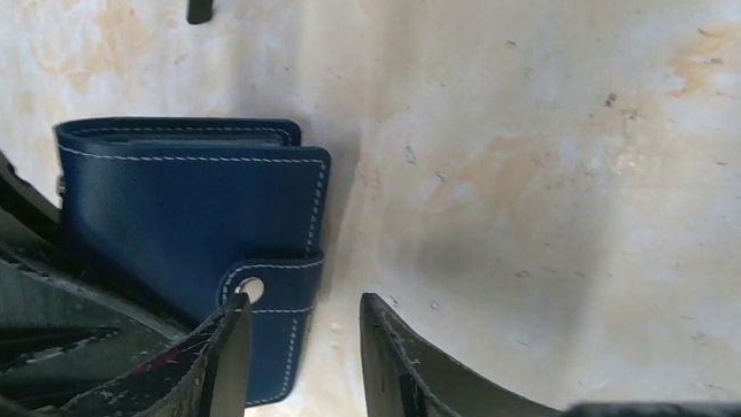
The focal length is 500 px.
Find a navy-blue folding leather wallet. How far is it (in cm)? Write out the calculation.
Position in the image: (195, 192)
Edges: (84, 259), (322, 263)
Span in the image = sqrt((322 - 84)^2 + (263 - 259)^2) = 238 px
Actual span ≈ 7.1 cm
Distance = focal length * actual span / span in the image = 500 * 7.1 / 238 = 14.9 cm
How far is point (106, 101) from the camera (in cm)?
24.5
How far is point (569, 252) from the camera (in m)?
0.127
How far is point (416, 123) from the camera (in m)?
0.147
